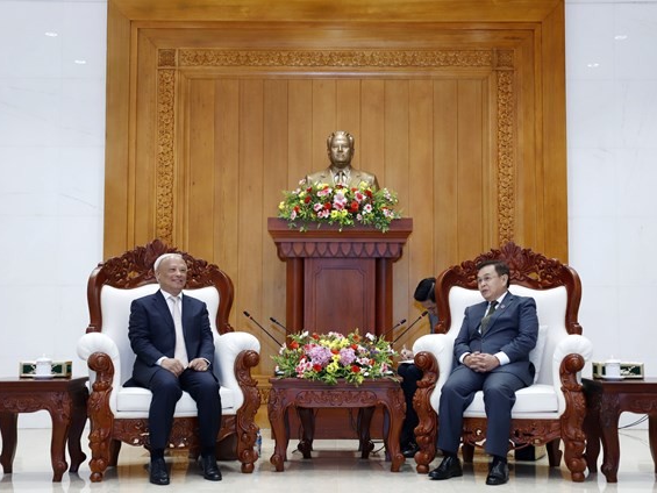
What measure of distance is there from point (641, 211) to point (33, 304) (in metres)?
5.00

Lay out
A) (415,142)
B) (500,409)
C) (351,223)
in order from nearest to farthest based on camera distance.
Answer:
(500,409) < (351,223) < (415,142)

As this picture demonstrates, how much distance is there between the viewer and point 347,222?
637cm

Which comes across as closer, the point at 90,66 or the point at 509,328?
the point at 509,328

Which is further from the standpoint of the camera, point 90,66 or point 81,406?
point 90,66

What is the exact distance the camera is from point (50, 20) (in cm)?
748

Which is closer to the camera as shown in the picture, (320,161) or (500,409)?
(500,409)

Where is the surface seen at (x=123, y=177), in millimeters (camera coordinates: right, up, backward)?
(-1655, 560, -7359)

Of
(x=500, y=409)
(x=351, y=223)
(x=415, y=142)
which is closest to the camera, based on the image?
(x=500, y=409)

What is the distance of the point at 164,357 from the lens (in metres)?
5.08

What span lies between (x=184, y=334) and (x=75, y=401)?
71cm

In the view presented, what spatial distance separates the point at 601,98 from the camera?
7492 millimetres

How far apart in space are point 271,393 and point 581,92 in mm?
3997

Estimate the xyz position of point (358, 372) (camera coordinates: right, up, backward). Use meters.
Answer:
(0.17, -0.70, -5.05)

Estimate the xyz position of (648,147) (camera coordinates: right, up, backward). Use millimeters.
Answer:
(2626, 817, -7464)

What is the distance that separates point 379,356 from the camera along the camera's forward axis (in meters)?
5.18

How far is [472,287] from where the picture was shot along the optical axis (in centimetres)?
567

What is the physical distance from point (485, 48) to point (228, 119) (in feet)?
7.30

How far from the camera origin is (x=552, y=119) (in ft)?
24.4

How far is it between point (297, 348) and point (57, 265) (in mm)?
2944

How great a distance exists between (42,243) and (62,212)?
299mm

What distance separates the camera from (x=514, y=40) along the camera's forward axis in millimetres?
7591

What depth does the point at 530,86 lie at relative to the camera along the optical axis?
7.54m
